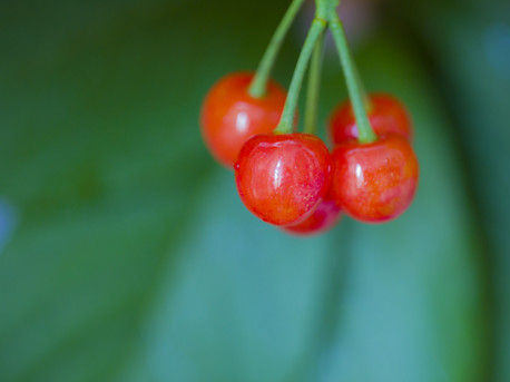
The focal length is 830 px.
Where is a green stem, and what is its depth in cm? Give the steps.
Location: (352, 81)
Edges: (333, 13), (369, 143)
Size in the image = sqrt((369 - 333)^2 + (143 - 13)^2) = 135 px
Actual size ≈ 2.2 cm
Depth = focal length * actual size / size in the image = 830 * 2.2 / 135 = 13.5 cm
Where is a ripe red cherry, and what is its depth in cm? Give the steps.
Location: (283, 176)
Edges: (242, 199), (329, 152)
Size in the image = sqrt((329 - 242)^2 + (199 - 152)^2) = 99 px
Actual size ≈ 1.6 cm
Depth = focal length * actual size / size in the image = 830 * 1.6 / 99 = 13.4 cm
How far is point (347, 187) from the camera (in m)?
0.140
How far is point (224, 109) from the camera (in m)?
0.154
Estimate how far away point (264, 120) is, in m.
0.153
